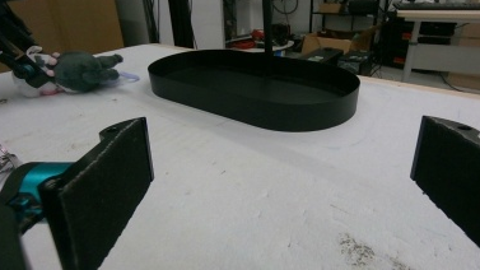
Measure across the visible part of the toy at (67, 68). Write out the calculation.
True span ≈ 5.3 cm
Endpoints: (67, 53), (68, 92)
Span in the image = √((68 − 67)² + (92 − 53)²) = 39 px
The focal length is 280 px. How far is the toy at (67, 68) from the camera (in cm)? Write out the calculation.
Depth = focal length × true span ÷ span in the image = 280 × 5.3 ÷ 39 = 38.1 cm
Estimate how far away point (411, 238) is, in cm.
15.4
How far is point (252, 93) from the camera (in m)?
0.363
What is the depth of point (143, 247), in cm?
15.5
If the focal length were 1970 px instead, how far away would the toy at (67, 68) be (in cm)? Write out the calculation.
Depth = focal length × true span ÷ span in the image = 1970 × 5.3 ÷ 39 = 267.7 cm
